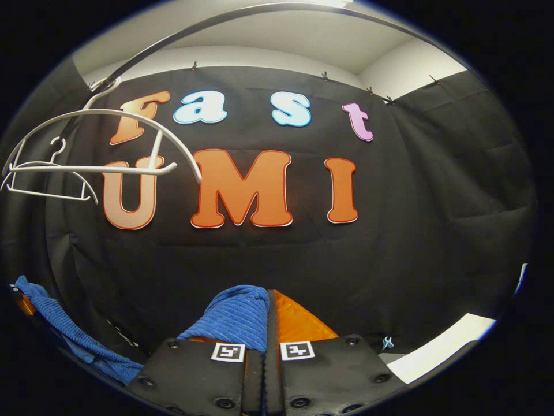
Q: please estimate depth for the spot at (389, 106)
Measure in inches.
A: About 42.2 inches
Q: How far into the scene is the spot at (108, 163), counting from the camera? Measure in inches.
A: About 20.2 inches
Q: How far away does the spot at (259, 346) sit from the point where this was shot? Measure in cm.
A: About 6.7 centimetres
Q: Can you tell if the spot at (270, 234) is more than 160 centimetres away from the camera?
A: No
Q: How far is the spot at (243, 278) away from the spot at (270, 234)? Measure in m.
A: About 0.211 metres
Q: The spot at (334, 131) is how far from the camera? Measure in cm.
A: About 81.4 centimetres
